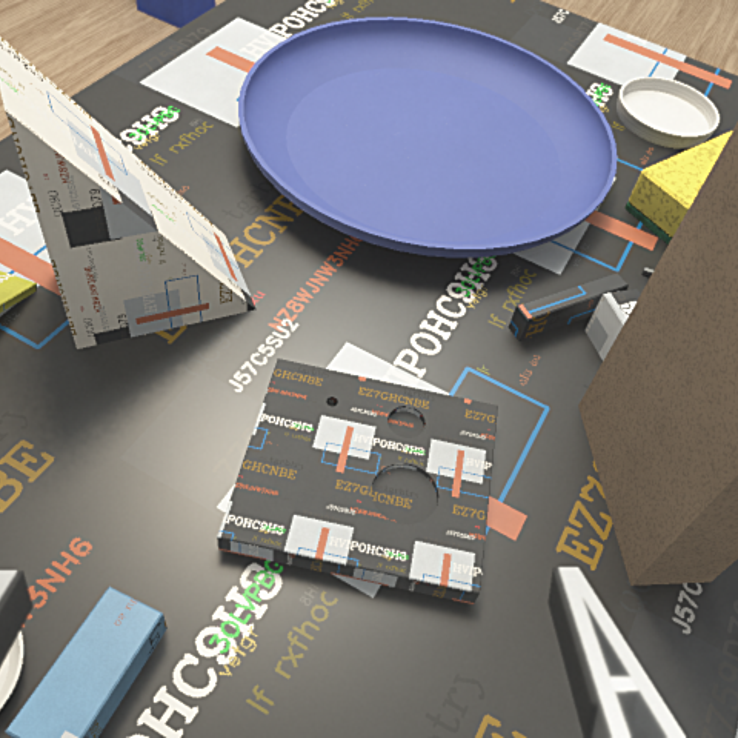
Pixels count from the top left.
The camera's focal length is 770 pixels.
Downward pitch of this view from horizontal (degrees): 52
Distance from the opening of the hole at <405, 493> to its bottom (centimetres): 0.4
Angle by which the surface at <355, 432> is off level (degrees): 0
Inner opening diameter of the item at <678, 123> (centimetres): 7.9
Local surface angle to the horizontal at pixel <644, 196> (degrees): 90
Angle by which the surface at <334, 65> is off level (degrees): 24
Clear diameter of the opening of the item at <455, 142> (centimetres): 26.4
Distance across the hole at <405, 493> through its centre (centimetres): 3.3
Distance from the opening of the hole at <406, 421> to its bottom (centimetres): 0.5
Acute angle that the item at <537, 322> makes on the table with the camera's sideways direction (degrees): 27
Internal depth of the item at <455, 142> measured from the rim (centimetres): 2.5
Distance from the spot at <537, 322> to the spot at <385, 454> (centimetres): 13.3
